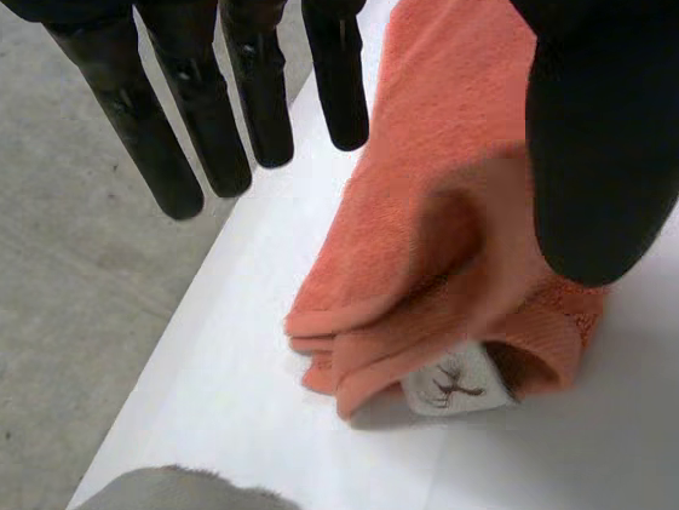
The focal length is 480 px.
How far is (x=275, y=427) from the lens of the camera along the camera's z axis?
11.36 inches

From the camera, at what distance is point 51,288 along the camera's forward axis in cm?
58.1

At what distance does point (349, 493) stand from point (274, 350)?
0.475 ft

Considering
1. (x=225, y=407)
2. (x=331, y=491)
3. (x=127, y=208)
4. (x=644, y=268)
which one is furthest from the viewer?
(x=127, y=208)

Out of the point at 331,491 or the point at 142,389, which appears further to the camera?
the point at 142,389

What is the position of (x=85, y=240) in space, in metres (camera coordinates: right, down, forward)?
(-0.329, -0.019, 0.608)

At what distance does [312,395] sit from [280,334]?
82mm

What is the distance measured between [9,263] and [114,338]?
15.2 cm

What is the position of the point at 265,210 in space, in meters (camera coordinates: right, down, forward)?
(-0.088, -0.053, 0.563)

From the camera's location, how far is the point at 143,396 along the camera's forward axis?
557mm

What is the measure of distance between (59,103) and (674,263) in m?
0.680

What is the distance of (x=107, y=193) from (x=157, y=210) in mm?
68

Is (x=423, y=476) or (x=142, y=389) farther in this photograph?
(x=142, y=389)

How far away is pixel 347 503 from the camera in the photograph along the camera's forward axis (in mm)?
209

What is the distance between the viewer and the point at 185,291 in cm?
67.2

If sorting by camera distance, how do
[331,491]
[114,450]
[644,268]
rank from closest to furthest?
[644,268]
[331,491]
[114,450]

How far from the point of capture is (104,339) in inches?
23.94

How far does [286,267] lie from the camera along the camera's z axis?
0.412 m

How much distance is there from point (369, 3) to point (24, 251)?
23.63 inches

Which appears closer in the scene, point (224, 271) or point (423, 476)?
point (423, 476)

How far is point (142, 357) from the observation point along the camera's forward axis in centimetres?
63.2

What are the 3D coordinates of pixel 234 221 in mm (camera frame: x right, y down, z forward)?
(-149, -48, 671)

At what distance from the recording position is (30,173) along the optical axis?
58.1cm
